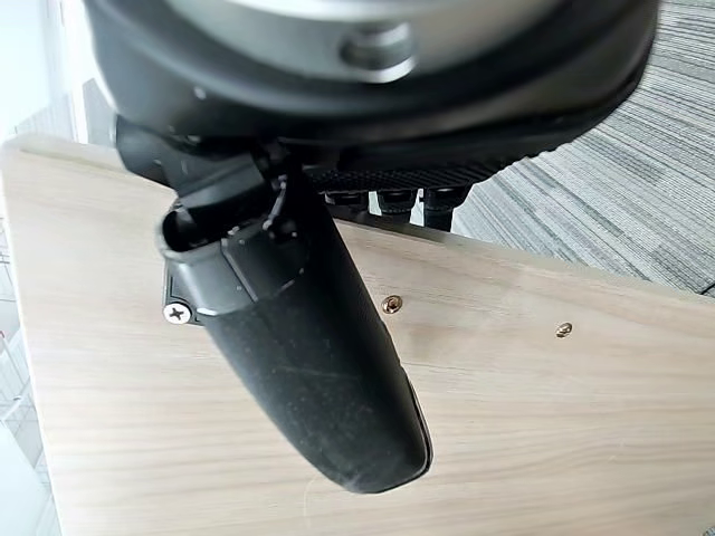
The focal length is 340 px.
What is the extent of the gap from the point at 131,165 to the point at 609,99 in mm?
88

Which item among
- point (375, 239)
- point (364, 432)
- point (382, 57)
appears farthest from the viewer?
point (375, 239)

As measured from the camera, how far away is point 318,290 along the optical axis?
0.199 ft

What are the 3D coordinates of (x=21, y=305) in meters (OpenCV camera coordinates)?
(-0.091, 0.007, 0.092)

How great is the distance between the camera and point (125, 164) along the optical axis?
2.61 inches

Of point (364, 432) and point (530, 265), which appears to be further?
point (530, 265)

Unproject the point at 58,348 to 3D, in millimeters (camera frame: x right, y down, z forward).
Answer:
(-87, 20, 99)

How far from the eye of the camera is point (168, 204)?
8.5 cm

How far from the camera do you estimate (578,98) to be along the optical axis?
0.055m

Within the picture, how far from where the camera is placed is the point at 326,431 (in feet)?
0.234

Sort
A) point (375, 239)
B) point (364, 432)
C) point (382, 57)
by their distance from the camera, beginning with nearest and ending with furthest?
point (382, 57), point (364, 432), point (375, 239)

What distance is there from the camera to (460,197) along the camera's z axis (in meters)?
0.130

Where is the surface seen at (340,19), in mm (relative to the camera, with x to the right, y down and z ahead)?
(-2, -32, 41)

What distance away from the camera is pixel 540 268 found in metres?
0.129

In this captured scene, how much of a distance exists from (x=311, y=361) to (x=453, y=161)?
0.045 m

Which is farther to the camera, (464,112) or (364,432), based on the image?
(364,432)

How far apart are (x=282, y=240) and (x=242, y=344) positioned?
20 mm

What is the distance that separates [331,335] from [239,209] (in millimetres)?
28

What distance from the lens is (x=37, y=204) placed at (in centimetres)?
8.1

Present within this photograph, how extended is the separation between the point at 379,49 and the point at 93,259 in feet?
0.291

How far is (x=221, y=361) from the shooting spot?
0.110 meters

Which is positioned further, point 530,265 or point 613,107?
point 530,265
